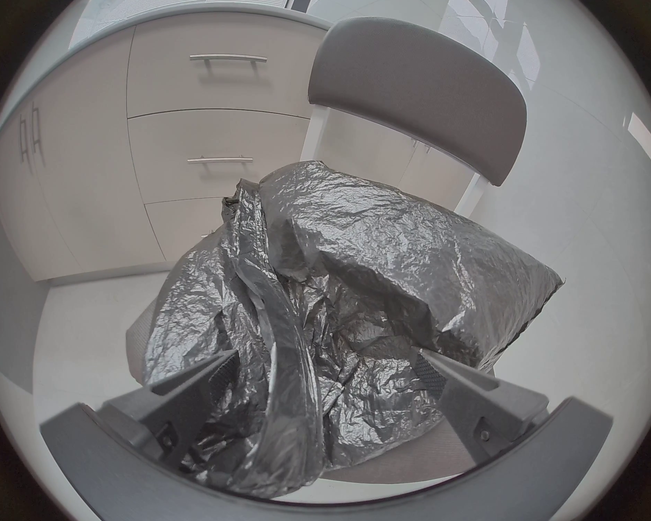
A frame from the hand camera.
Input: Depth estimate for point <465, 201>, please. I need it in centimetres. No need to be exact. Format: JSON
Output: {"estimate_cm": 31}
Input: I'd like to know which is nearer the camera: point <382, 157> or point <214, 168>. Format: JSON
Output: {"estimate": "point <214, 168>"}
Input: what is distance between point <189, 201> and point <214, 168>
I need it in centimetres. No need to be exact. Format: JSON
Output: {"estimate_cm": 12}
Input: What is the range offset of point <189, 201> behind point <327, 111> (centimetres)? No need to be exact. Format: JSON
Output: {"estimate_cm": 12}
